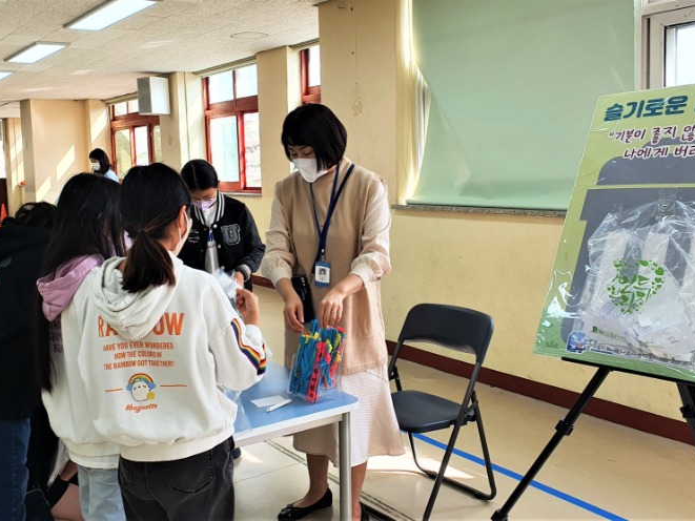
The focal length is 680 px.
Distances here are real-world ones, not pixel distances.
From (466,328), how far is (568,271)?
723 mm

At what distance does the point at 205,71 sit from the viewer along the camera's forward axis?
858 centimetres

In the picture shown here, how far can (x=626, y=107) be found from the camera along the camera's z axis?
6.76ft

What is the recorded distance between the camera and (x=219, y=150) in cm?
880

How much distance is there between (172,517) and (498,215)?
3.00m

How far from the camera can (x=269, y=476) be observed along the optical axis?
116 inches

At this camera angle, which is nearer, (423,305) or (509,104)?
(423,305)

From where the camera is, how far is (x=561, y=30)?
370 centimetres

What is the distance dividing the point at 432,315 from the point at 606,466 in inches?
42.1

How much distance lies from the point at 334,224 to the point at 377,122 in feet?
9.11

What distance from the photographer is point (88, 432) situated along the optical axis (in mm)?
1642

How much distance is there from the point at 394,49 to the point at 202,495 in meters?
3.81

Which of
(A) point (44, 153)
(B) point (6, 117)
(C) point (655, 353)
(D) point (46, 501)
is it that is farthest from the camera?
(B) point (6, 117)

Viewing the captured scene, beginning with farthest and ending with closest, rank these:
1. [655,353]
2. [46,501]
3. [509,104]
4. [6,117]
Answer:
[6,117] > [509,104] > [46,501] > [655,353]

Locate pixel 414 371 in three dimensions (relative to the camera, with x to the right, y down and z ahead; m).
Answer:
(0.45, 0.75, 4.58)

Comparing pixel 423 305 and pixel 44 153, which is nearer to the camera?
pixel 423 305

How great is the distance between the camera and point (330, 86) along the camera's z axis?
532 cm

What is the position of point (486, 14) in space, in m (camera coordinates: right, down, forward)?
(0.84, -1.49, 4.11)

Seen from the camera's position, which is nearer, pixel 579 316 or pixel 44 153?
pixel 579 316

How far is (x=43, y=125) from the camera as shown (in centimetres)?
1200

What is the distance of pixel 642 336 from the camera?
1.84m

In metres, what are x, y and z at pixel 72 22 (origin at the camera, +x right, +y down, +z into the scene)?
(-2.35, -2.03, 5.81)

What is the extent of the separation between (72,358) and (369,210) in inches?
41.5
